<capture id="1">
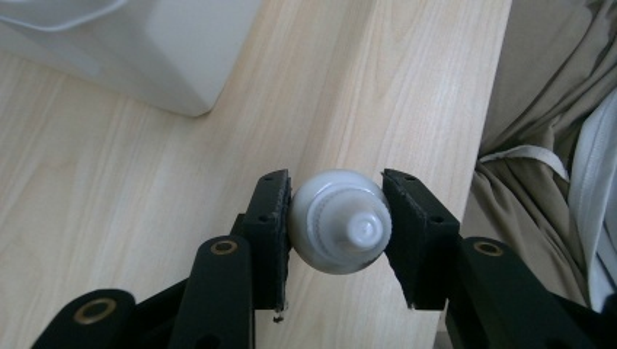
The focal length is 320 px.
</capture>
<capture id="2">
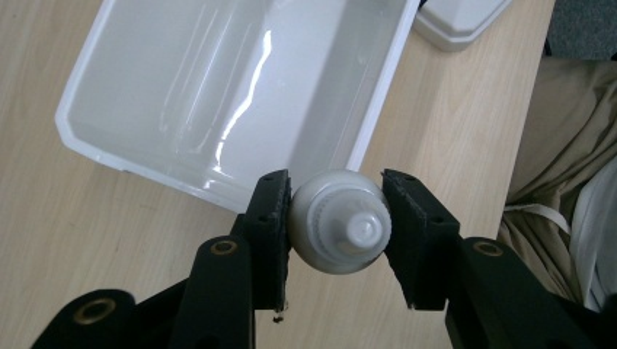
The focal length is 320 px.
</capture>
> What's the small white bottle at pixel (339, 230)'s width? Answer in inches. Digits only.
1.1
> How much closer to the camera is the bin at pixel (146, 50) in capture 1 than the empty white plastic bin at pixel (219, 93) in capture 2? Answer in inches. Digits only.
8.0
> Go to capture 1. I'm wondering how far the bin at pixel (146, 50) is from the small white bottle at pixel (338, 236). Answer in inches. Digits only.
3.7
